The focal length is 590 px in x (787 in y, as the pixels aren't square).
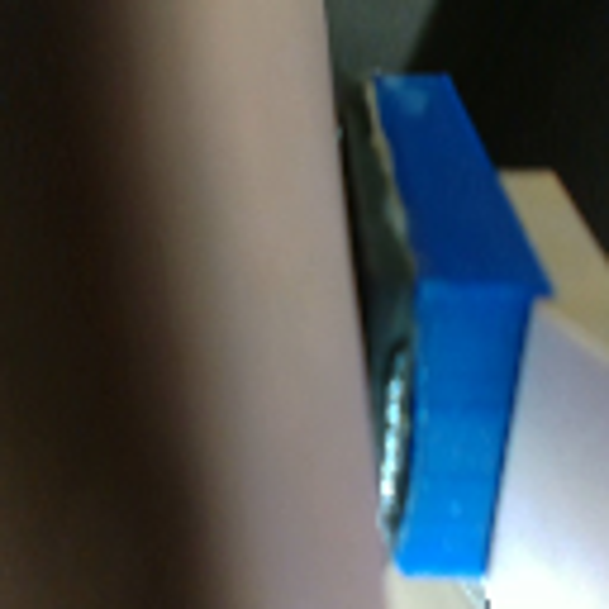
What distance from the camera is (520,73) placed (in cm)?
36.8

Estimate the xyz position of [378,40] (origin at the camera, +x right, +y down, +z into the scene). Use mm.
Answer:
(46, -124, 374)

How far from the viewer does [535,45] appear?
363 millimetres

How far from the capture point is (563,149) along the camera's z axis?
14.70 inches

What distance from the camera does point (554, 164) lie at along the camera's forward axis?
0.38 metres

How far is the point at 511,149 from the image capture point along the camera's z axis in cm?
37.7

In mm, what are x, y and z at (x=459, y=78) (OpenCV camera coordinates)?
(98, -107, 377)

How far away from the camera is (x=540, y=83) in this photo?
367mm

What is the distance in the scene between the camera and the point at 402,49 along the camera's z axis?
375mm

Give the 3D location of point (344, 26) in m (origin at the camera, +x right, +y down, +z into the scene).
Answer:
(0.025, -0.130, 0.371)

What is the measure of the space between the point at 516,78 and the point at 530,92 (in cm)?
1.1

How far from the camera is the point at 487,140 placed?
1.243 ft

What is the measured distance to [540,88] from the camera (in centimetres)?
36.8

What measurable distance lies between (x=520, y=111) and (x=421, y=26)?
0.07 m
